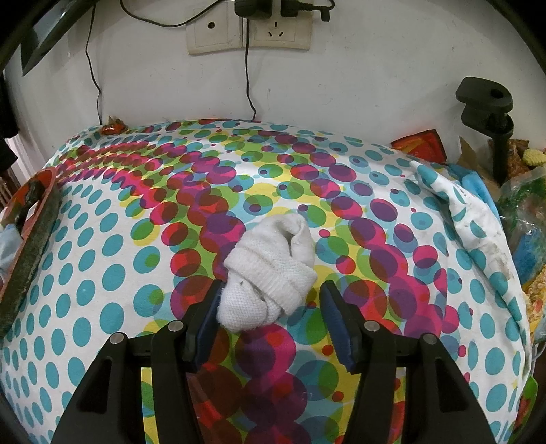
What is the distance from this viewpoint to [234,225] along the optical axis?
0.536 feet

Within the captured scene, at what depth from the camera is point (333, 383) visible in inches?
3.62

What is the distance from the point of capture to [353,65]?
0.187 m

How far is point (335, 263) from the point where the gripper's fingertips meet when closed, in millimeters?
47

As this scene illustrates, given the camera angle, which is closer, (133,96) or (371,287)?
(371,287)

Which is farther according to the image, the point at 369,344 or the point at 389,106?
the point at 389,106

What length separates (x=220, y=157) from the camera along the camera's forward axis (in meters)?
0.226

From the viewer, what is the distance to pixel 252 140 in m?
0.248

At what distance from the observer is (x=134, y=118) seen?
31.2 centimetres

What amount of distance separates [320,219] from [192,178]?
13.5 centimetres

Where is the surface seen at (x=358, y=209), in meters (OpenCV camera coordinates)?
(0.077, -0.020, 0.175)

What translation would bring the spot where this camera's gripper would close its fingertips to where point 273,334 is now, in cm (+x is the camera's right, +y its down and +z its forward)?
(-0.1, 2.4, -1.7)

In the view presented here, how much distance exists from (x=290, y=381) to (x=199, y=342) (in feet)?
0.203

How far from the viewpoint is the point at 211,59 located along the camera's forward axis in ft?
0.706

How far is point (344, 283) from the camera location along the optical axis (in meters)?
0.133

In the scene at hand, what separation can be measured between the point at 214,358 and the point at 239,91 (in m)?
0.315

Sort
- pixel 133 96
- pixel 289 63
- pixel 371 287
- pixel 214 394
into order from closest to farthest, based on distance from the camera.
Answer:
pixel 214 394 < pixel 371 287 < pixel 289 63 < pixel 133 96

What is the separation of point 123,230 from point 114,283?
0.055m

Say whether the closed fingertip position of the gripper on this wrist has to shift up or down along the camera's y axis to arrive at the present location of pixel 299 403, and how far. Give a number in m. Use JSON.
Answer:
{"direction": "down", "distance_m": 0.057}

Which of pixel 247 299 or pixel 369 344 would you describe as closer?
pixel 369 344

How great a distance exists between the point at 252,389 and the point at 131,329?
0.088 meters

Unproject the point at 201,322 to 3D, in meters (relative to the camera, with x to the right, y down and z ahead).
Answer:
(-0.029, 0.037, 0.076)

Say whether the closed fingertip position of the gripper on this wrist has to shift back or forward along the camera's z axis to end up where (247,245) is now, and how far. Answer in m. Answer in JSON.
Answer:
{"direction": "back", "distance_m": 0.022}

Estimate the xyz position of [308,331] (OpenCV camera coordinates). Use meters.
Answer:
(0.021, 0.059, 0.113)

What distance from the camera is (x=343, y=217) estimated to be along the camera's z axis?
16.9 centimetres

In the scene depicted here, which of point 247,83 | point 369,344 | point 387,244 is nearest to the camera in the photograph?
point 369,344

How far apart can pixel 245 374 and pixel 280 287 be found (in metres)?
0.056
